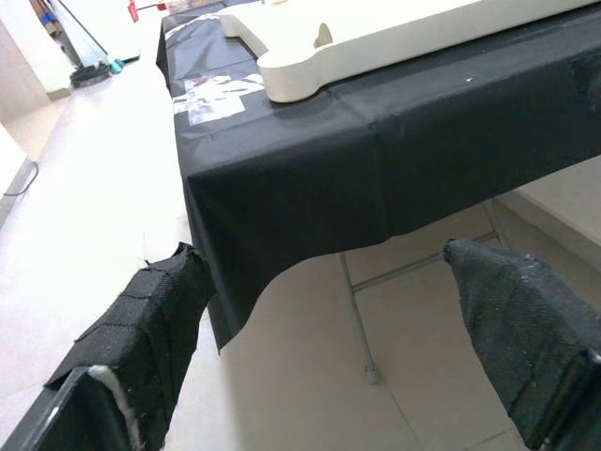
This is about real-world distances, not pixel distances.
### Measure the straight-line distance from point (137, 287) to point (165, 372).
0.018 m

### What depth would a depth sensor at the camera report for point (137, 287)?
0.077 m

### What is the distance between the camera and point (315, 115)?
0.307 m

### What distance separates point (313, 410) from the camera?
0.822 m

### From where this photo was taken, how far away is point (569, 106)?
0.309 m

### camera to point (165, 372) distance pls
0.075 m

